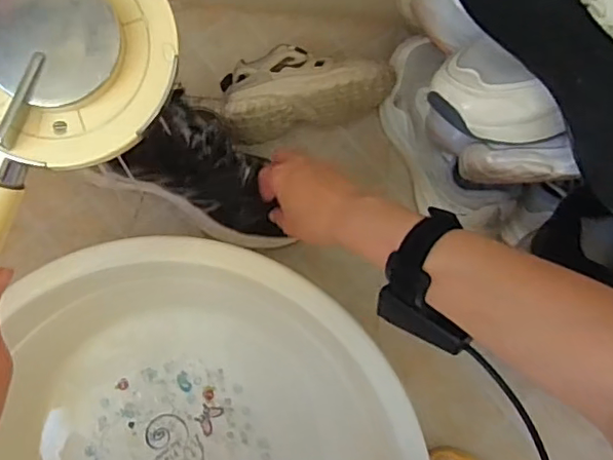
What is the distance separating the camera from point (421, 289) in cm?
40.6

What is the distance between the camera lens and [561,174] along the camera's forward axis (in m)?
0.474

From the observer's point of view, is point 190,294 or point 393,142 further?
point 393,142

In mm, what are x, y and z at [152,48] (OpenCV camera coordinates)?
(-77, -91, 274)

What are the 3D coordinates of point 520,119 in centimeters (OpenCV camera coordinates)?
(15.9, -8.5, 45.6)

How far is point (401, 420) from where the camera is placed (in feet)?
1.630

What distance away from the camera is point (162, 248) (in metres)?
0.508

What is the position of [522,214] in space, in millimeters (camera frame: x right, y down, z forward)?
(226, -19, 648)

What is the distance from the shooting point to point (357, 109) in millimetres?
662

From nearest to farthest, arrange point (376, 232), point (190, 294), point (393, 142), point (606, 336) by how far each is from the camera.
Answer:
point (606, 336)
point (376, 232)
point (190, 294)
point (393, 142)

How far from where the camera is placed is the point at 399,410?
1.635ft

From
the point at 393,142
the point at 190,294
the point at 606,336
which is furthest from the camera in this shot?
the point at 393,142

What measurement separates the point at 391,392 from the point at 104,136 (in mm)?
337

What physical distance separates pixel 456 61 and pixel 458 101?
0.042 meters

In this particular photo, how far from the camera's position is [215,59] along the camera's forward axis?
0.683 meters

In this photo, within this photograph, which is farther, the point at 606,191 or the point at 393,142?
the point at 393,142

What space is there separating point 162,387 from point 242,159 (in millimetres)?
268

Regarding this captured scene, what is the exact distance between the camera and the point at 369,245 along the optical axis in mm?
430

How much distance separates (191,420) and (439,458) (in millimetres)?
264

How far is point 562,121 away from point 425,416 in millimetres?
373

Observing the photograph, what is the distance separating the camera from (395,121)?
26.41 inches

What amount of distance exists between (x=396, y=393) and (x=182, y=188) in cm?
28.2

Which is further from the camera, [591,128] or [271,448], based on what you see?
[271,448]
